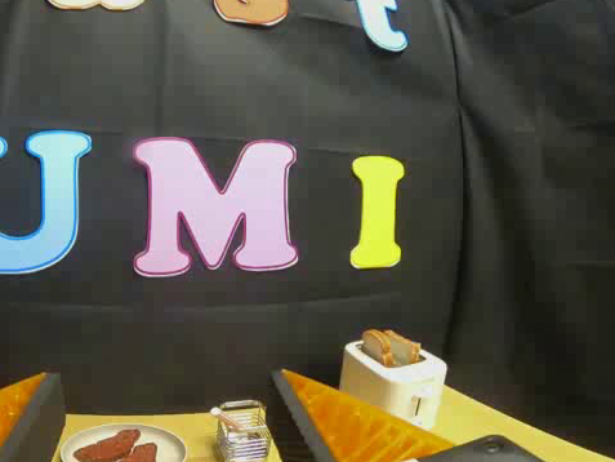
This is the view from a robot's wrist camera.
Depth of the point at <177, 451> from the viewer?
=> 21.7 inches
Estimate the distance that separates the point at <67, 312> and the white toaster at <392, 381>.
=> 22.4 inches
Looking at this photo, is the point at <307, 247> or the white toaster at <392, 381> farther from where the picture was taken?
=> the point at <307, 247>
